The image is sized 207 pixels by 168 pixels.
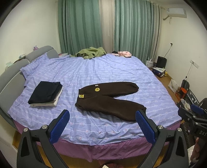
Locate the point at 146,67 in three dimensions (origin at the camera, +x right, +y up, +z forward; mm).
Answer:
(753, 353, 1187)

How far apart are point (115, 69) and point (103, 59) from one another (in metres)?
0.482

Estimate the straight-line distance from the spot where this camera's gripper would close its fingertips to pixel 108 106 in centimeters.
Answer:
42.8

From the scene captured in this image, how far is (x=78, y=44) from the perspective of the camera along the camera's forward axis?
2.205 metres

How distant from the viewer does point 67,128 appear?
43.8cm

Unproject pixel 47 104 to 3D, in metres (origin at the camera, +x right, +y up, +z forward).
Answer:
(-0.473, -0.149, 0.551)

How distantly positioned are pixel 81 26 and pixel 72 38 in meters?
0.480

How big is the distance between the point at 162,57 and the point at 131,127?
8.981 ft

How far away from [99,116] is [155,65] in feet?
9.173

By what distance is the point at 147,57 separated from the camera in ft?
7.878

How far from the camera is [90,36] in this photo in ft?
6.674

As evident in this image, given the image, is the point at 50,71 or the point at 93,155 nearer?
the point at 93,155

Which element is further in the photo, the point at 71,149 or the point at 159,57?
the point at 159,57

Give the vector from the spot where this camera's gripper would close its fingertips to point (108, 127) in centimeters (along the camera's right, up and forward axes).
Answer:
(4.0, -21.9, 32.8)

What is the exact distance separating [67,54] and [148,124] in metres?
2.747

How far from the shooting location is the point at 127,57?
150.8 centimetres

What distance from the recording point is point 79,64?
3.797 feet

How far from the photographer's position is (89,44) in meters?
2.222

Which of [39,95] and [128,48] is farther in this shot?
[128,48]

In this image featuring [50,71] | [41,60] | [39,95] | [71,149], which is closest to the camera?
[71,149]

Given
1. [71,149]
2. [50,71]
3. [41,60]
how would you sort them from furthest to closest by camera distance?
[41,60]
[50,71]
[71,149]

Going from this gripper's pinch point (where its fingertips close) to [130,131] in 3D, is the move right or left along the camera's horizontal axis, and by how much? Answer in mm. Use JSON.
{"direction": "right", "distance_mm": 175}

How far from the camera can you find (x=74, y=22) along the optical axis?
170.3 centimetres

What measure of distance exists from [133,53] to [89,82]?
225.1 centimetres

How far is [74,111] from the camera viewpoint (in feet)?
1.780

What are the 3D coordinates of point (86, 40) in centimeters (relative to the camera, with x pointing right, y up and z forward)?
(-49.2, 147.3, 214.3)

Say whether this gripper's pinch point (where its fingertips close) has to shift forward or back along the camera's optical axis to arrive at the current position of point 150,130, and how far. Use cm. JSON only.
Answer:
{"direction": "back", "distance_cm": 6.6}
